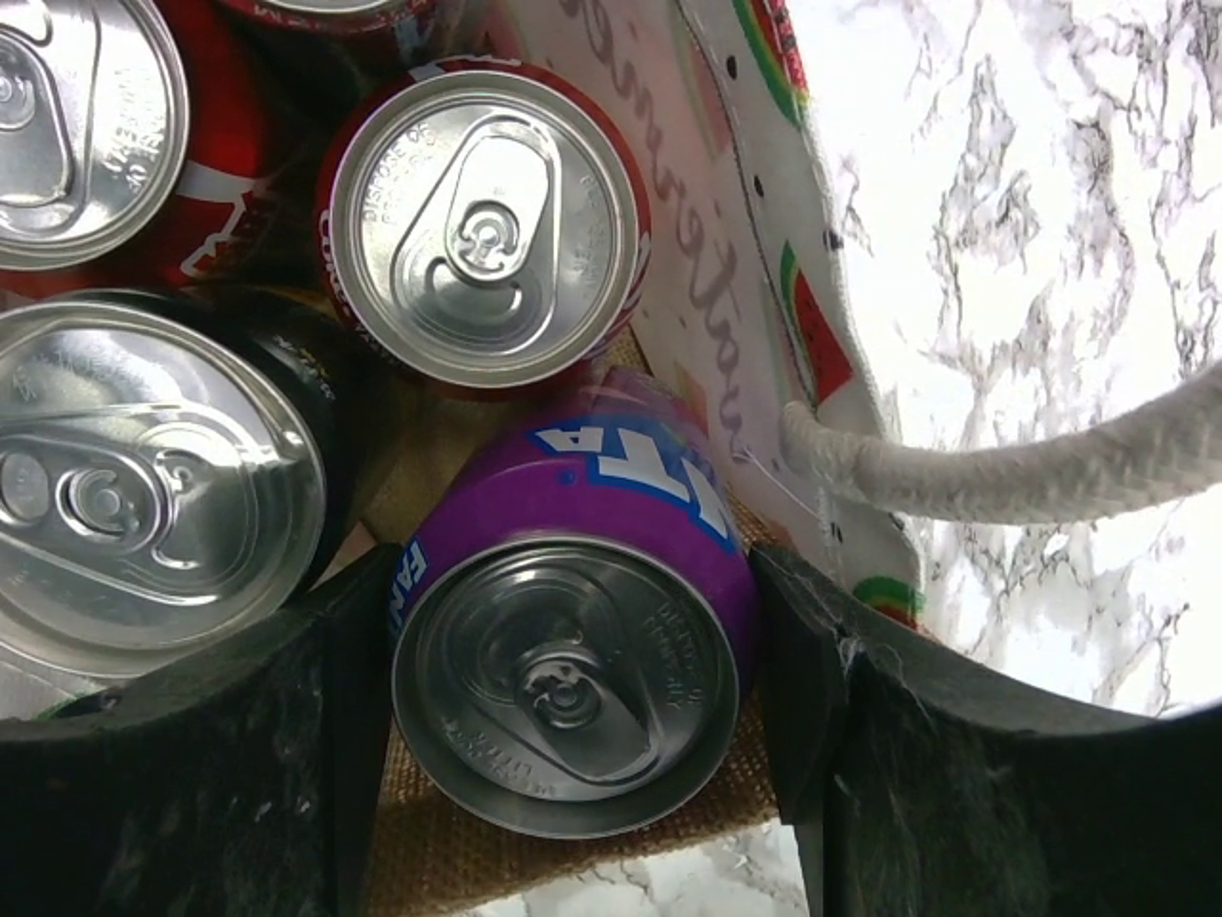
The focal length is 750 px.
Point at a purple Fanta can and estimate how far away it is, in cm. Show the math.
Location: (575, 602)
Opposite edges: (394, 676), (743, 557)
Size in pixels = √((743 − 394)² + (676 − 557)²) = 369 px
Physical size ≈ 5.8 cm
Depth = focal length × physical size / size in pixels = 750 × 5.8 / 369 = 11.8 cm
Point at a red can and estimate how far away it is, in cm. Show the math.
Location: (485, 201)
Opposite edges: (370, 340), (600, 111)
Size in pixels = √((600 − 370)² + (340 − 111)²) = 325 px
Physical size ≈ 5.7 cm
Depth = focal length × physical size / size in pixels = 750 × 5.7 / 325 = 13.2 cm
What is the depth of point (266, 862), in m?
0.079
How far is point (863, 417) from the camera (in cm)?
12.4
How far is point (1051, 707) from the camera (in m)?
0.068
